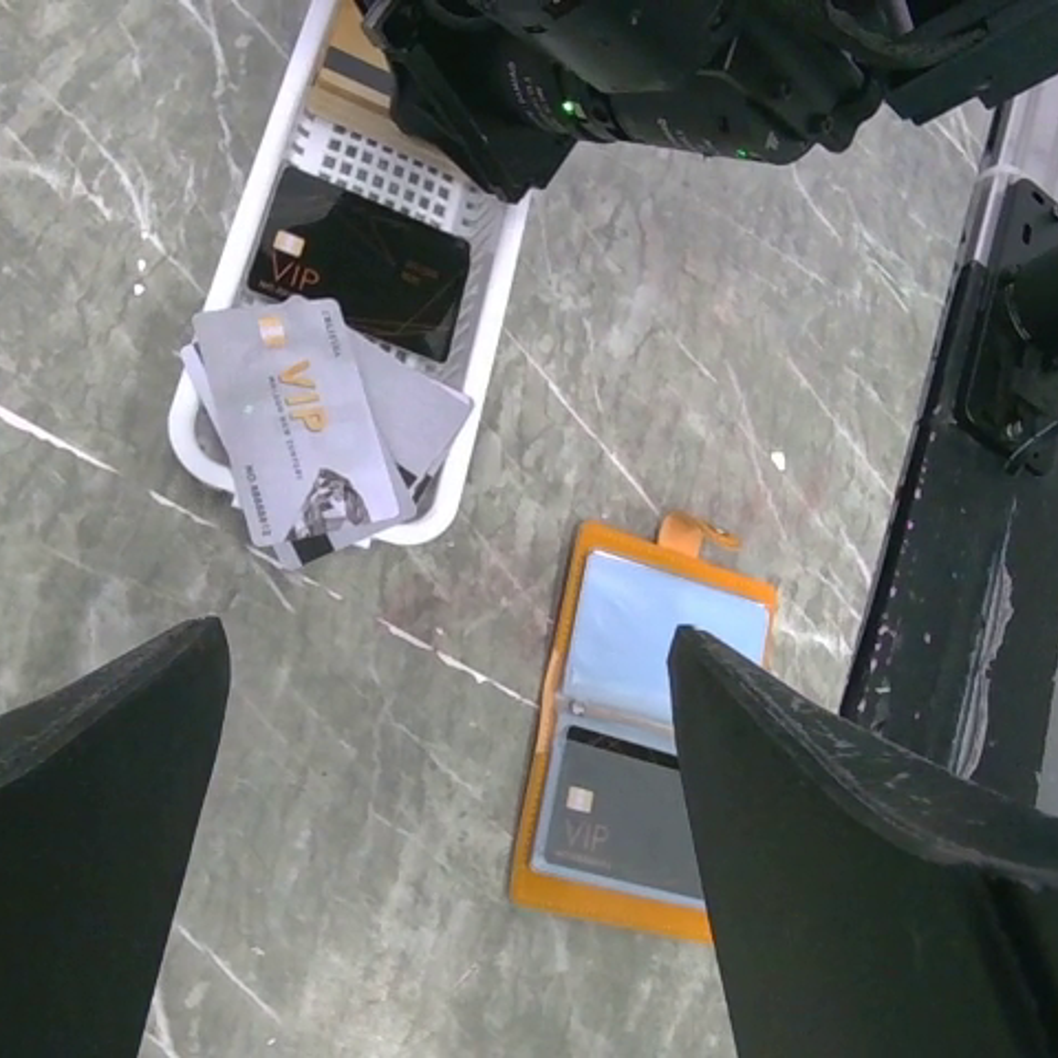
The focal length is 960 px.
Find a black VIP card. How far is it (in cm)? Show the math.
Location: (347, 252)
Edge pixels: (266, 226), (460, 304)
Apparent size = √((460 − 266)² + (304 − 226)²) = 209 px
Physical size ≈ 8.5 cm
Distance from the camera = focal length × physical size / apparent size = 960 × 8.5 / 209 = 39.0 cm
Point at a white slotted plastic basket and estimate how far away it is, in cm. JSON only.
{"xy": [309, 144], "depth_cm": 39.8}
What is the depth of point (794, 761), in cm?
9.2
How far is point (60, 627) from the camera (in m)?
0.329
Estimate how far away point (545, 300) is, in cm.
44.3
